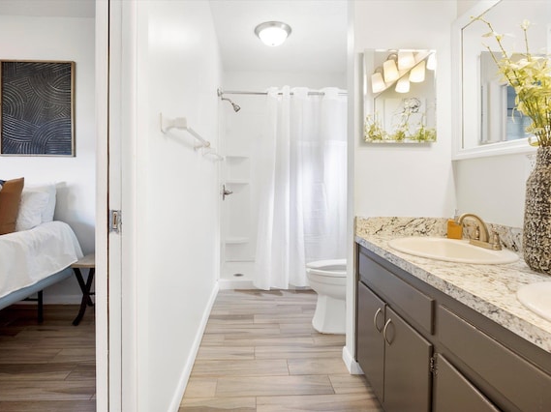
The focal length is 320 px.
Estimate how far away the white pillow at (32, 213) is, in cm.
233.2
